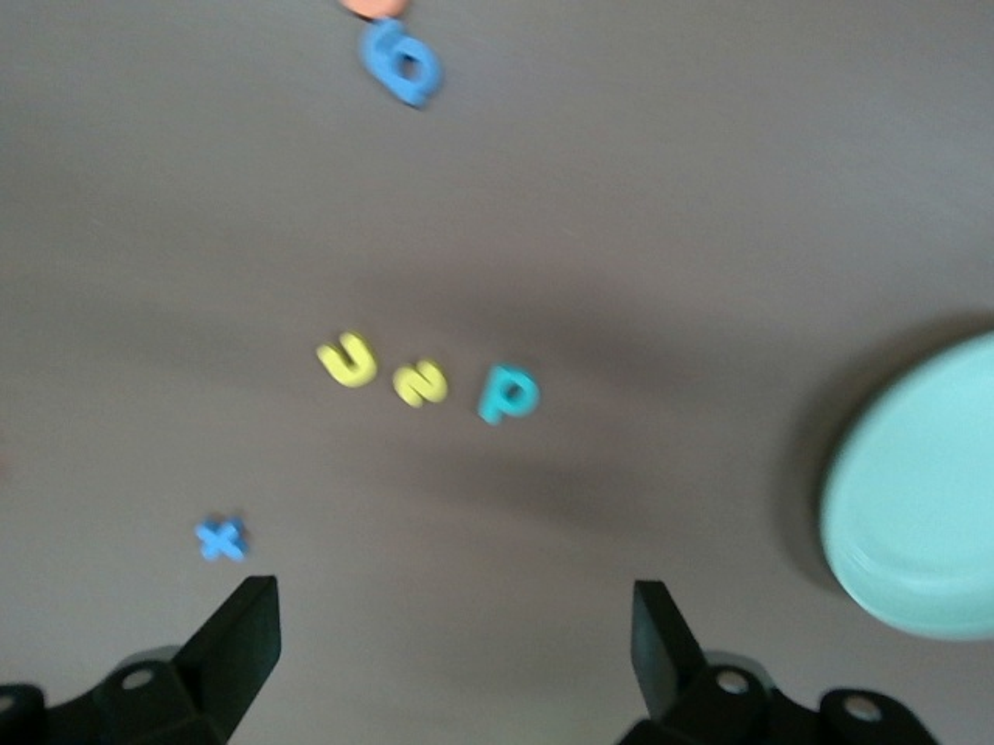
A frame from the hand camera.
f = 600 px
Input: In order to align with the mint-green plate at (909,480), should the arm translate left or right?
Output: My answer: right.
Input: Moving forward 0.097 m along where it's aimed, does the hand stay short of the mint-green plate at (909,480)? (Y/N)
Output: Y
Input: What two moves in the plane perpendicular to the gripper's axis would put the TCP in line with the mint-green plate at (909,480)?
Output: Move 0.252 m right and 0.024 m down.
